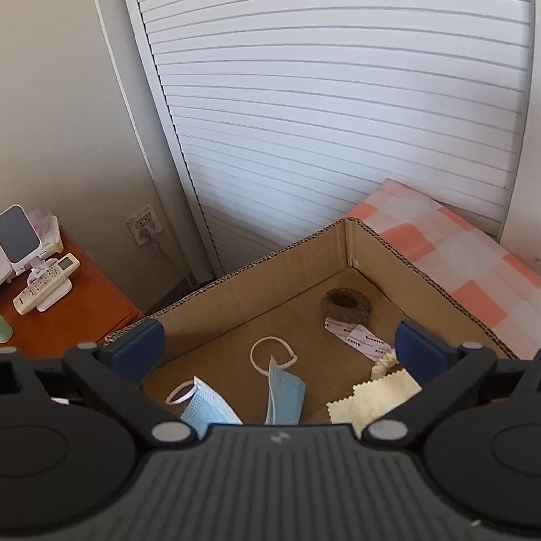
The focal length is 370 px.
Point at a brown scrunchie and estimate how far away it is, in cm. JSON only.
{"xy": [342, 304], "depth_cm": 32.1}
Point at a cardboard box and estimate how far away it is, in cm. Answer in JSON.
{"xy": [213, 327], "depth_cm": 31.8}
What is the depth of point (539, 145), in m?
0.284
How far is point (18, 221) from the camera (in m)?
0.460
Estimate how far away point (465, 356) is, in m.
0.081
